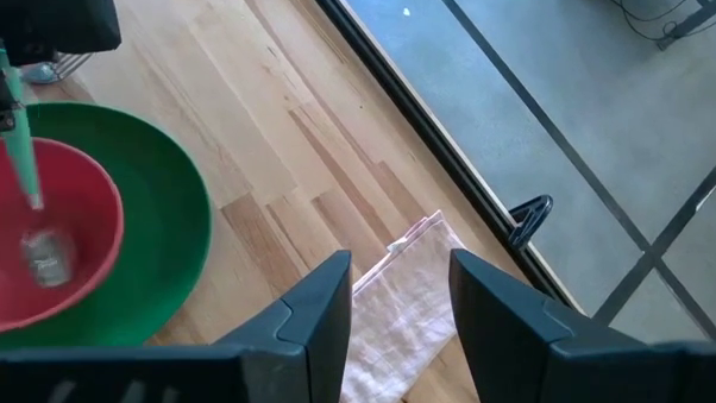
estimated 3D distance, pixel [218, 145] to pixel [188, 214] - 10 cm
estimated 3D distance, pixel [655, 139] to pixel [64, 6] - 262 cm
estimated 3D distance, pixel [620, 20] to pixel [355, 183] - 279 cm
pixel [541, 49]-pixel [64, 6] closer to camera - pixel [64, 6]
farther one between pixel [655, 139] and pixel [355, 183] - pixel [655, 139]
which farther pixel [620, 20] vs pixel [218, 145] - pixel [620, 20]
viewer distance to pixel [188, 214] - 40 cm
